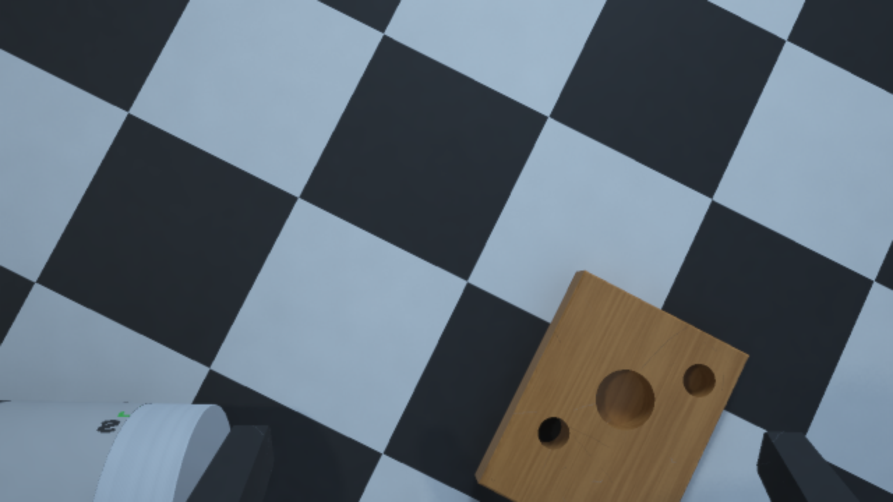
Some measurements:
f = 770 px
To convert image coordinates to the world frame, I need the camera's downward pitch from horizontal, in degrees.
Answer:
85
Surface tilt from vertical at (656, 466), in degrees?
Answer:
90
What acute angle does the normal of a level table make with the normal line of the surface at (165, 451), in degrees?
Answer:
53
